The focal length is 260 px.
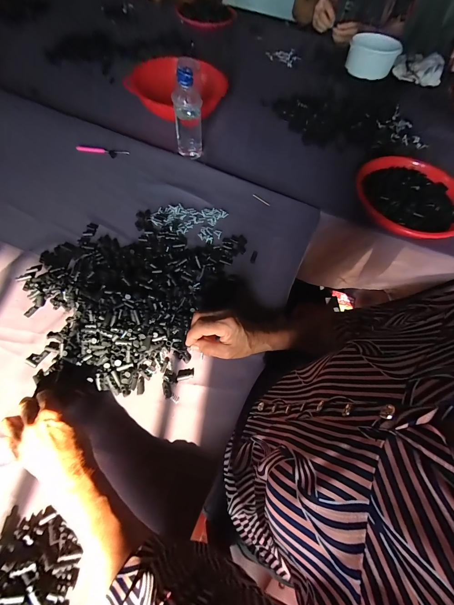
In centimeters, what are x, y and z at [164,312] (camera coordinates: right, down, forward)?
(-10.0, 1.7, 42.4)

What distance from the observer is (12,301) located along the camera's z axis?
43.9 centimetres

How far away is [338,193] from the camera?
2.006 ft

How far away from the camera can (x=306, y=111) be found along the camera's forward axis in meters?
0.765

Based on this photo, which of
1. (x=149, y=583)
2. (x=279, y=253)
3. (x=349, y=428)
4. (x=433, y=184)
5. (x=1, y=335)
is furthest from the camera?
(x=433, y=184)

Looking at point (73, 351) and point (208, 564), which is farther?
point (73, 351)

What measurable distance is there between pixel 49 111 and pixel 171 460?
0.799 meters

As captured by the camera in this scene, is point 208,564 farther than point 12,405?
No

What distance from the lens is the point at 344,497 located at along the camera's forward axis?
0.584 feet

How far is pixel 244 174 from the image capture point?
624 millimetres

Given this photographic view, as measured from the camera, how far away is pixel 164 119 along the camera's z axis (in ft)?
2.258

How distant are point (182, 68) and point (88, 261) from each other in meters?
0.407

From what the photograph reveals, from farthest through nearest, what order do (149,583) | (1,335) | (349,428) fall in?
(1,335) > (149,583) > (349,428)

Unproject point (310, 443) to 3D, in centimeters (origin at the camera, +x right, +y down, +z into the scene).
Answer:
(7.2, 12.2, 22.8)

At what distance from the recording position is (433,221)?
1.945 feet

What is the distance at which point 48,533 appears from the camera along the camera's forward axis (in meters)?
0.308

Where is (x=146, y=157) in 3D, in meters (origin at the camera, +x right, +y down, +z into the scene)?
(-0.189, -0.340, 0.612)

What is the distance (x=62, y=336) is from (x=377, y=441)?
0.433 meters

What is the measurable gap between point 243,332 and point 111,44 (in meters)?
1.191

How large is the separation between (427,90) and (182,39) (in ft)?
3.046

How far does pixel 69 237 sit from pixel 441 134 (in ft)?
3.342

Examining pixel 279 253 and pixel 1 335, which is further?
pixel 279 253

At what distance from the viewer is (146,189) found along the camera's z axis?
1.893ft
